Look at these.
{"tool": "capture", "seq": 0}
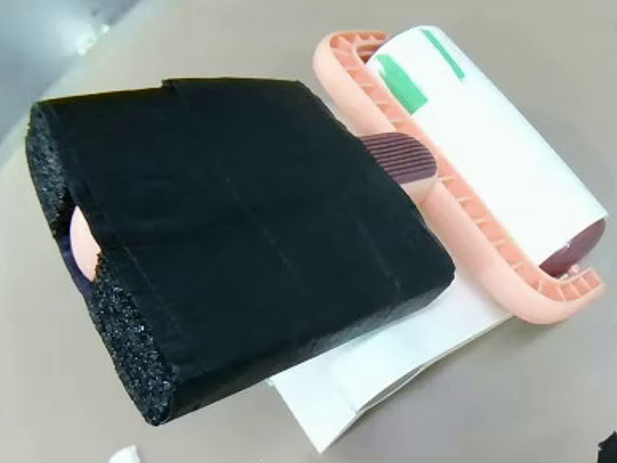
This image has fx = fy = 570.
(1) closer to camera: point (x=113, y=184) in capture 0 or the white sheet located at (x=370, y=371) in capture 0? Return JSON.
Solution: {"result": "point (x=113, y=184) in capture 0"}
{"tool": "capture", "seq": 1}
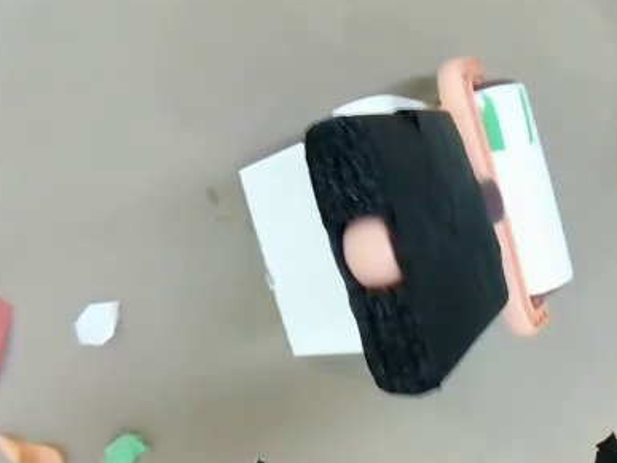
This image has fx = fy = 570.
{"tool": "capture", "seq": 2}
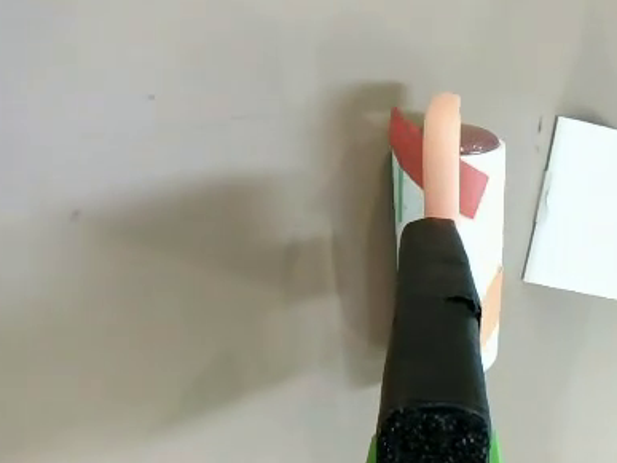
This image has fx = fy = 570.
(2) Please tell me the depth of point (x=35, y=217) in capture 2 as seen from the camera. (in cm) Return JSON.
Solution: {"result_cm": 15.5}
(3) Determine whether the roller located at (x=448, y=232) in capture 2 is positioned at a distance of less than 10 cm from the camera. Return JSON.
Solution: {"result": false}
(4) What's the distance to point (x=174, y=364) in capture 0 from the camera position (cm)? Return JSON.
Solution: {"result_cm": 9.4}
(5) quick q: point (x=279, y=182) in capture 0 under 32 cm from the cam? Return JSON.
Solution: {"result": true}
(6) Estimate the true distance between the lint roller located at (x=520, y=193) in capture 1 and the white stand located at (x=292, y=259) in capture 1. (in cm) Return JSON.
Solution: {"result_cm": 11.4}
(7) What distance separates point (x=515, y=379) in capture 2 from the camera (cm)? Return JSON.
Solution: {"result_cm": 35.7}
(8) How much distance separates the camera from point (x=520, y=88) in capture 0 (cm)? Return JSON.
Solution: {"result_cm": 24.4}
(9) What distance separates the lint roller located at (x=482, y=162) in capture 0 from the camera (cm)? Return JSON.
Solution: {"result_cm": 18.2}
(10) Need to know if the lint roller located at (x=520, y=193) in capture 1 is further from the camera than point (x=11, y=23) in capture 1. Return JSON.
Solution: {"result": false}
